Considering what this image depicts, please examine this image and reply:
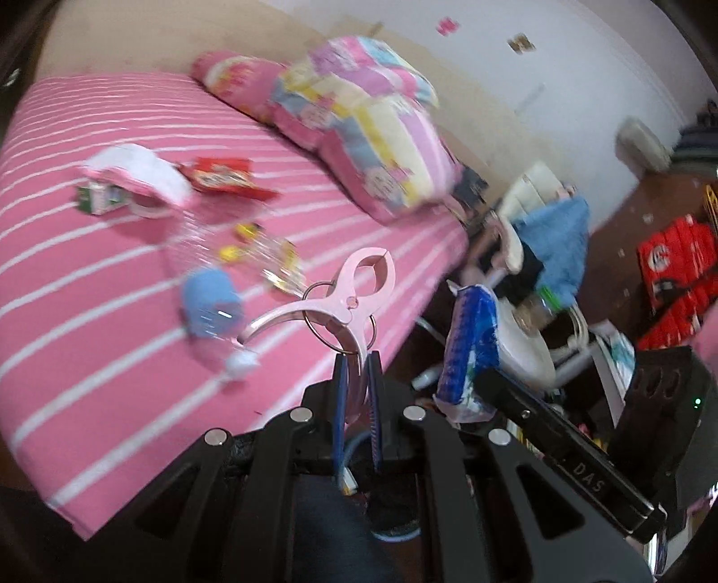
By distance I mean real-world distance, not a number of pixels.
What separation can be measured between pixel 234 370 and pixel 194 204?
0.998 ft

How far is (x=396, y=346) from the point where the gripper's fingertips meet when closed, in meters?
0.456

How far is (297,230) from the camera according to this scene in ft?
1.616

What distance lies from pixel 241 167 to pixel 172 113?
376mm

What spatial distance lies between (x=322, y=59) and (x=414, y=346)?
122.6 centimetres

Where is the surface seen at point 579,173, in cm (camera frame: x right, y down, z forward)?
(142.6, -76.1, 121.8)

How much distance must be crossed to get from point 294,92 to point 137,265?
2.142 ft

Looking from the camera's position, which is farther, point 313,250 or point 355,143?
point 355,143

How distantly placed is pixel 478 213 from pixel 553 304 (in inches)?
32.84

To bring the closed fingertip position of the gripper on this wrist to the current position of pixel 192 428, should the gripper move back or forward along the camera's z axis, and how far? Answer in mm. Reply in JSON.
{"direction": "forward", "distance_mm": 70}

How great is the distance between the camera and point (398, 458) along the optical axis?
66mm

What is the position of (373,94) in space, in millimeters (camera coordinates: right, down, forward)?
(43, -533, 607)

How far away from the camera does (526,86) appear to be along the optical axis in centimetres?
115.2

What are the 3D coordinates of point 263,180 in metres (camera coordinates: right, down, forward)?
(-0.205, -0.242, 0.541)

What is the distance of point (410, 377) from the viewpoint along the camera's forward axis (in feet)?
3.710

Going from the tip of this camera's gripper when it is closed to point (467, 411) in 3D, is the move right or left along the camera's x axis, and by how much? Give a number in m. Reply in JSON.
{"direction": "right", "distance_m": 0.065}

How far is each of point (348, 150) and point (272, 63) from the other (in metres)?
0.616

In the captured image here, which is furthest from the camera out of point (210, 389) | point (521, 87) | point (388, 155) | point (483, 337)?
point (521, 87)

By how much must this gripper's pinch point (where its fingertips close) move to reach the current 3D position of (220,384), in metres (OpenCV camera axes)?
(-0.139, 0.059, 0.113)

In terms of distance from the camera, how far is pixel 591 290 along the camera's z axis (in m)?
1.007

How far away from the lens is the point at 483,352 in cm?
14.3

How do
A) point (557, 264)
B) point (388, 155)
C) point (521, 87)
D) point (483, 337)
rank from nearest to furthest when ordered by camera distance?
point (483, 337) → point (388, 155) → point (557, 264) → point (521, 87)

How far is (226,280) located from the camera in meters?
0.258

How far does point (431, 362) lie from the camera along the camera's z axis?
126.3 cm

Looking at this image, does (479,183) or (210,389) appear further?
(479,183)

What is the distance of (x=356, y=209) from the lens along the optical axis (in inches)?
27.66
